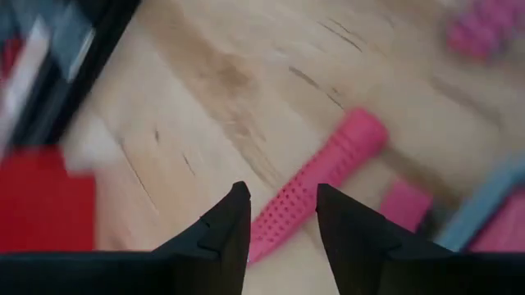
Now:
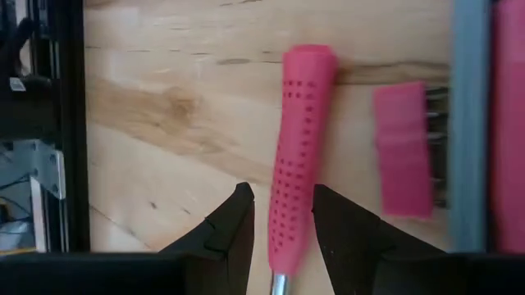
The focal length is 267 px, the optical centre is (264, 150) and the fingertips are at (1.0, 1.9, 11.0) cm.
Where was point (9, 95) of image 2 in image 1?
out of view
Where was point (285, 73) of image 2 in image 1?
[343, 125]
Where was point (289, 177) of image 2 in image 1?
[297, 199]
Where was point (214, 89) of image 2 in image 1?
[272, 84]
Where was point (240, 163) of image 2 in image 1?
[258, 156]
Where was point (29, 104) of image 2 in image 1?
out of view
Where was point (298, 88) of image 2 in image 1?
[345, 143]
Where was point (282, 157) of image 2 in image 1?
[301, 182]
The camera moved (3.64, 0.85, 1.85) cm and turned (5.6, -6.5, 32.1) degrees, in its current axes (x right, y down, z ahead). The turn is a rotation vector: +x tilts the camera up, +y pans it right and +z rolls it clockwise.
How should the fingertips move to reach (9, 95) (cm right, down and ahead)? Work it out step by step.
In image 1: out of view, so can't triangulate
Estimated depth ≈ 22.1 cm
Right of the camera ≈ -21.4 cm
Down from the camera ≈ -4.6 cm
From the fingertips = (right, down, depth) - fingertips = (-21.4, -4.6, 22.1) - (1.0, 1.9, 11.0) = (-22.4, -6.5, 11.1) cm
Is that point where the fingertips would close? no
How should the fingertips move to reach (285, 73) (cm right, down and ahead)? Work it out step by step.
In image 1: (343, 125)
Lens distortion: small
Without the rotation = (343, 125) rotated by (-5.6, 6.5, -32.1) degrees = (355, 102)
Shift in x = 355 - 285 = 70 px
Pixels from centre = 355 - 264 = 91 px
Depth = (focal length · move right - pixels from centre · move ahead) / shift = (267 · 3.64 - 91 · 1.85) / 70 = (971.88 - 168.35) / 70 = 803.53 / 70 = 11.5 cm
Right of the camera = (x - centre x) · depth / focal length = (285 - 264) · 11.5 / 267 = 0.9 cm
Down from the camera = (y - centre y) · depth / focal length = (73 - 150) · 11.5 / 267 = -3.3 cm
From the fingertips = (right, down, depth) - fingertips = (0.9, -3.3, 11.5) - (1.0, 1.9, 11.0) = (-0.1, -5.2, 0.5) cm
Is that point where the fingertips would close? no
